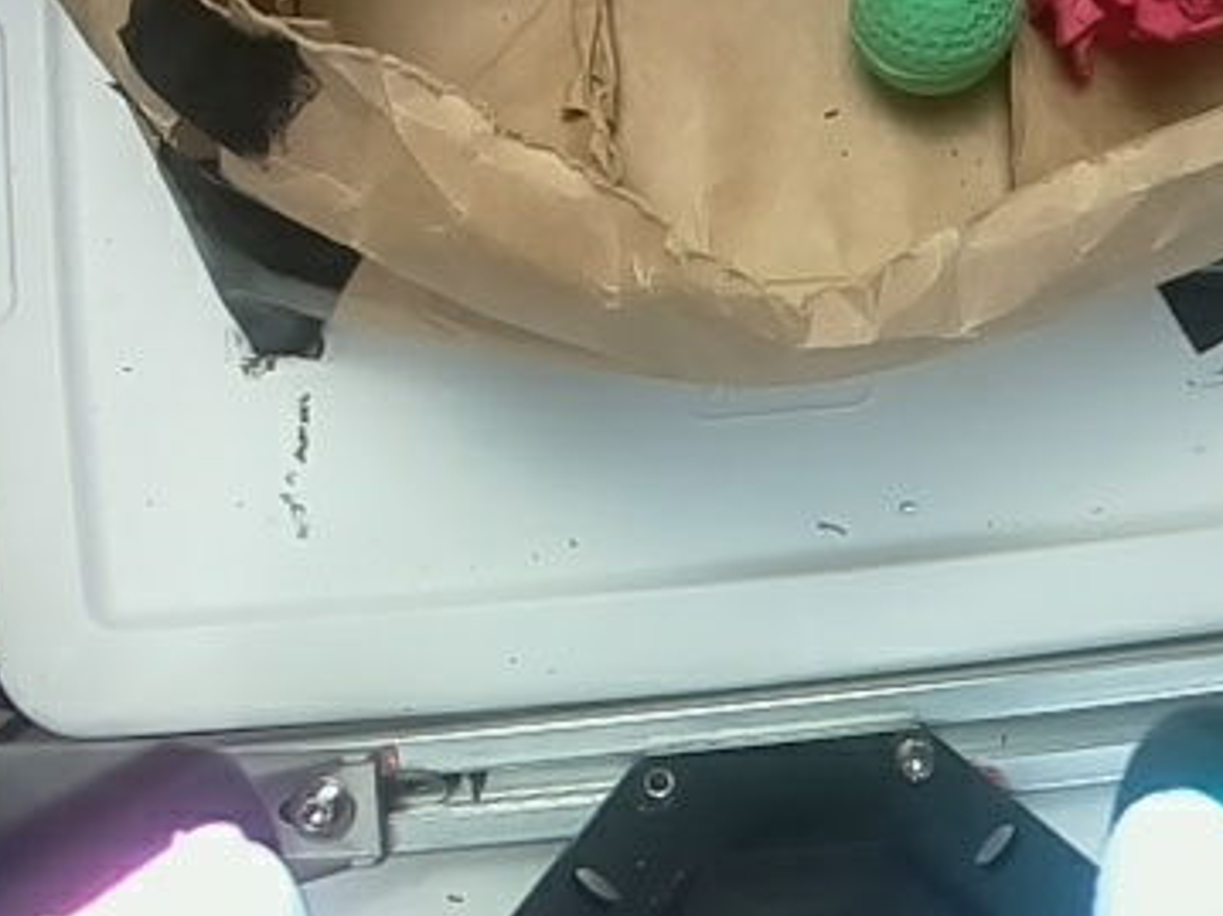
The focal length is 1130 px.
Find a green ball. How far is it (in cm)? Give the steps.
Pixel: (938, 8)
Endpoints: (853, 8), (1020, 8)
Size in pixels = 1020 - 853 = 167 px
Actual size: about 3.8 cm
Distance from the camera = focal length * actual size / size in pixels = 1130 * 3.8 / 167 = 25.7 cm
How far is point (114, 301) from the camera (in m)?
0.285
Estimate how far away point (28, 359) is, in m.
0.284
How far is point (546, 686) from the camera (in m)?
0.275
